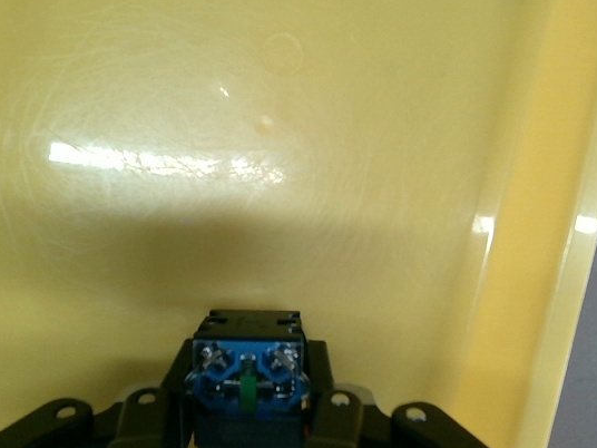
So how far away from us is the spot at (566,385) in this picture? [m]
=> ~0.206 meters
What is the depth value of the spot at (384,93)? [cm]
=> ~17.6 centimeters
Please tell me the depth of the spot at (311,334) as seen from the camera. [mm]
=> ~174 millimeters
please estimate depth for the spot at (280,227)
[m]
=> ~0.169 meters
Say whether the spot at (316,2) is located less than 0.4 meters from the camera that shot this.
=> yes
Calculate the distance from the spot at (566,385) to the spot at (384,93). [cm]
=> ~16.0 centimeters
